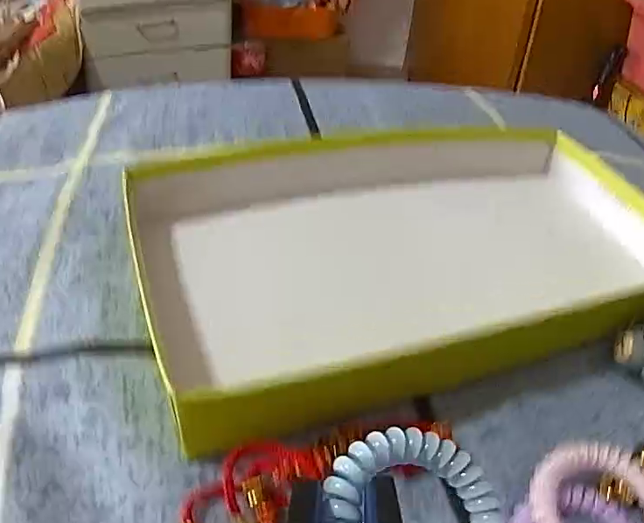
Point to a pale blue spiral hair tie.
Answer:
(428, 492)

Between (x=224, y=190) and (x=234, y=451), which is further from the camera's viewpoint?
(x=224, y=190)

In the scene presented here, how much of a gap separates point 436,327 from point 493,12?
3.896 ft

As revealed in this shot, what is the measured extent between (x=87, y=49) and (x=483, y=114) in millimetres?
1150

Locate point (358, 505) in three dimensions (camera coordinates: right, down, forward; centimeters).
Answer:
(0.9, 5.8, 12.0)

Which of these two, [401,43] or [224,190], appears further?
[401,43]

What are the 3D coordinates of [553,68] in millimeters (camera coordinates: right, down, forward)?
(503, -449, 1073)

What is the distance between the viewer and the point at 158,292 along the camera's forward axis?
22.6 cm

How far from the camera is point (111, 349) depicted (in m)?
0.20

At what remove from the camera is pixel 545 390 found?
0.655ft

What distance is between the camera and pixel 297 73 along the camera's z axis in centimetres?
160.9

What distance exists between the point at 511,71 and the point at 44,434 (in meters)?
1.18

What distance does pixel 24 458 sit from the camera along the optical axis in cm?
15.6

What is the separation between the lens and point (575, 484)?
0.16 metres

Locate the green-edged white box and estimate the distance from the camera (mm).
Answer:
[437,357], 176 mm

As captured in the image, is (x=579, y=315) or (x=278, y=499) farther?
(x=579, y=315)

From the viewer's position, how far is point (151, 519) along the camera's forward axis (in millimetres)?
148

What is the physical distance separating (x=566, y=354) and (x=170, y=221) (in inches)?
7.91

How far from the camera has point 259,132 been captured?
0.36 m
